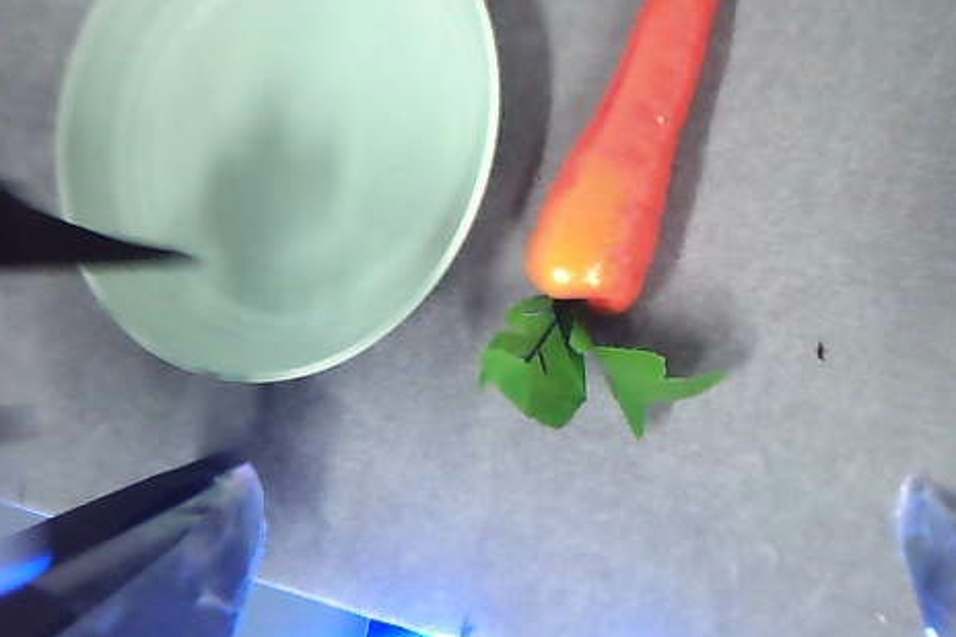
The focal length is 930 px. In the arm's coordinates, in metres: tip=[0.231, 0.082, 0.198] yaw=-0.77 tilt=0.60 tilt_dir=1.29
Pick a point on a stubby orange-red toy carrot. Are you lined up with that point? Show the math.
Stubby orange-red toy carrot: pixel (625, 141)
Going straight down, the gripper lands at: (757, 483)
Gap right in the picture: about -0.037 m
Gap up in the picture: about 0.112 m
Picture right, in the arm's axes = (cos(yaw), sin(yaw)) = (cos(-0.77), sin(-0.77)) = (0.718, -0.696)
Picture up, in the arm's axes = (-sin(yaw), cos(yaw)) = (0.696, 0.718)
Move = gap right * picture right + gap up * picture up = -0.037 * (0.718, -0.696) + 0.112 * (0.696, 0.718) = (0.051, 0.106) m
Goal = tip + move = (0.231, 0.082) + (0.051, 0.106) = (0.282, 0.188) m
Distance to move = sqrt(0.051^2 + 0.106^2) = 0.118 m
Lined up (within 0.02 m)? 0.118 >= 0.02, so no
